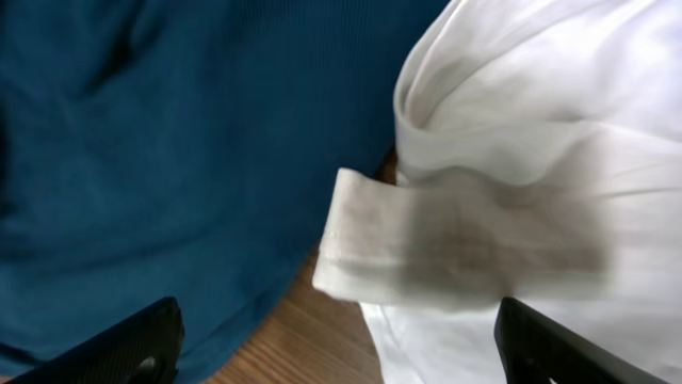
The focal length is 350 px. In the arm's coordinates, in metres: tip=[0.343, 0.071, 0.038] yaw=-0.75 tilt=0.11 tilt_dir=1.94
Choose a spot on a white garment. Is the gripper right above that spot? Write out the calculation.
White garment: pixel (529, 213)
Going straight down, the gripper lands at: (347, 258)
Error right in the image ≈ 0.063 m
Error up in the image ≈ 0.014 m
Image right, in the arm's axes = (cos(yaw), sin(yaw)) = (cos(-0.75), sin(-0.75)) = (0.732, -0.682)
Image up, in the arm's axes = (-sin(yaw), cos(yaw)) = (0.682, 0.732)
Move = error right × image right + error up × image up = 0.063 × (0.732, -0.682) + 0.014 × (0.682, 0.732) = (0.056, -0.033) m
Goal = tip + move = (0.343, 0.071) + (0.056, -0.033) = (0.399, 0.038) m
Length of the move = √(0.056² + (-0.033)²) = 0.065 m
Lined up (within 0.02 m)? 0.065 ≥ 0.02, so no
